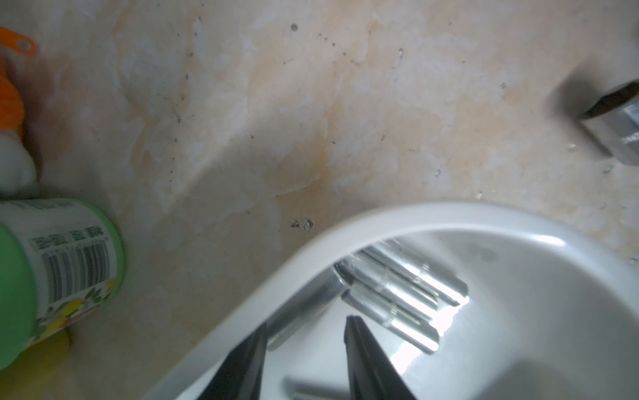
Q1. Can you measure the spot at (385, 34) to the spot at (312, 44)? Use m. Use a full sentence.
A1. The real-world distance between the spot at (385, 34) and the spot at (312, 44) is approximately 0.035 m.

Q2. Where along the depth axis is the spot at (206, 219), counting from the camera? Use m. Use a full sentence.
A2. The spot at (206, 219) is at a depth of 0.122 m.

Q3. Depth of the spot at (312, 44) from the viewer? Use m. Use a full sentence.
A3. The spot at (312, 44) sits 0.109 m from the camera.

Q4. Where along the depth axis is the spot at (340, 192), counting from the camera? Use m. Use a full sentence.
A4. Looking through the camera, the spot at (340, 192) is about 0.113 m away.

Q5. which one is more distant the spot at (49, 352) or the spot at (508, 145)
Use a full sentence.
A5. Between the spot at (49, 352) and the spot at (508, 145), the object deeper in the scene is the spot at (49, 352).

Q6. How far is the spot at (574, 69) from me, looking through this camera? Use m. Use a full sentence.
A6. In this image, the depth of the spot at (574, 69) is roughly 0.098 m.

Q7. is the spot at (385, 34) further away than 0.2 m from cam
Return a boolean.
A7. False

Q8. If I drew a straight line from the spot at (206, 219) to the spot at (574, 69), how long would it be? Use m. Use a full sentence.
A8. A string stretched from the spot at (206, 219) to the spot at (574, 69) would measure 0.185 m.

